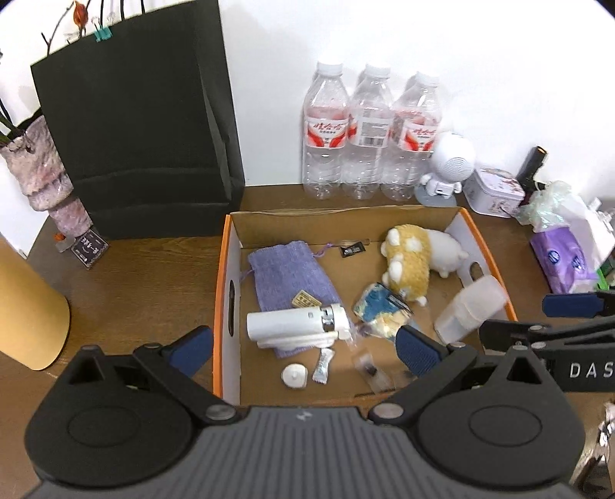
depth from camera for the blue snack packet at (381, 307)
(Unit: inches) It's 13.0 inches away.
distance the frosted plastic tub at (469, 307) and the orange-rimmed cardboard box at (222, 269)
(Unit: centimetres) They're about 26.6 centimetres apart.
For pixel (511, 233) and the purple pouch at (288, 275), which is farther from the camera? It would be pixel (511, 233).
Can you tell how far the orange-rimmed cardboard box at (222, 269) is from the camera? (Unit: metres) Around 0.296 metres.
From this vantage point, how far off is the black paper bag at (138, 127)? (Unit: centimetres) The black paper bag at (138, 127) sits about 26.8 centimetres away.
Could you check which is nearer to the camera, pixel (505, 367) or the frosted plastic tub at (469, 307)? Going with pixel (505, 367).
